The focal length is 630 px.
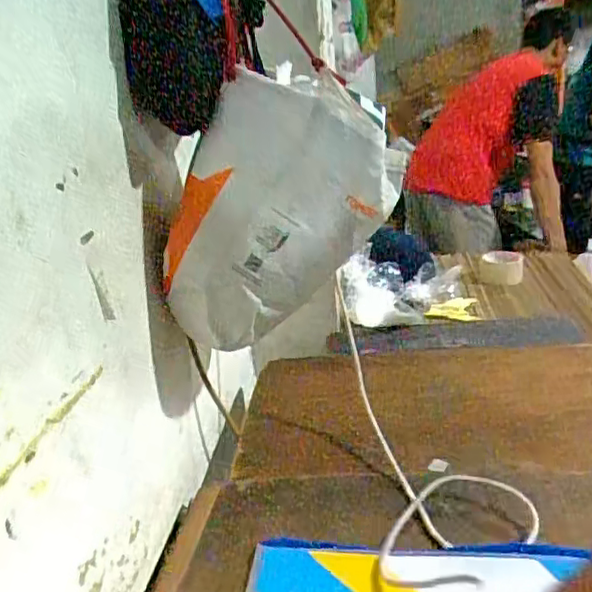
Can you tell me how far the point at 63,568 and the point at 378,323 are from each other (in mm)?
757

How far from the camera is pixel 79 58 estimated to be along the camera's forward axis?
0.58 meters

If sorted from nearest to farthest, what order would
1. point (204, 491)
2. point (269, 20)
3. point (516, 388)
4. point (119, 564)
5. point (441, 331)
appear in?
point (119, 564), point (269, 20), point (204, 491), point (516, 388), point (441, 331)

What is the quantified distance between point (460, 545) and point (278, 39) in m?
0.60

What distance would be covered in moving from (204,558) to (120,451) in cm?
17.4

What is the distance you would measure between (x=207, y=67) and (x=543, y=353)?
0.69 meters

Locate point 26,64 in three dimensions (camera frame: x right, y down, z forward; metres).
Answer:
(-0.213, -0.183, 0.495)

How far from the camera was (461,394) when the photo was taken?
960mm

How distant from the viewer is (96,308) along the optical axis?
1.991 feet

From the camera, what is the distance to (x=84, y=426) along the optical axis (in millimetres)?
575

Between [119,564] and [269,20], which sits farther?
[269,20]

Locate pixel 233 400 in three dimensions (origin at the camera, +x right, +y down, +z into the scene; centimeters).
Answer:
(-11.2, 18.8, 112.3)

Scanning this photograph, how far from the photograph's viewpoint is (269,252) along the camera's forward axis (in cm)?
71.9

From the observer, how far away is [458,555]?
2.138ft

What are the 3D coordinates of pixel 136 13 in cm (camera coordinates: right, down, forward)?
(-16.4, -29.1, 64.4)

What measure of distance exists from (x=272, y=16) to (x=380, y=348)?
613mm

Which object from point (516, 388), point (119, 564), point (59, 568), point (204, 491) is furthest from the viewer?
point (516, 388)

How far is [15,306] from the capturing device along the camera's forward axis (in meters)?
0.48

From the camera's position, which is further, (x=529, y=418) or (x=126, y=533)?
(x=529, y=418)

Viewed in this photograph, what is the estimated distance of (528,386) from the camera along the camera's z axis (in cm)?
95.6

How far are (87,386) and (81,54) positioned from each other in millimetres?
309

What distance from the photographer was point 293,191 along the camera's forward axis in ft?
2.25

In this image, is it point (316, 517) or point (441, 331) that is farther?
point (441, 331)
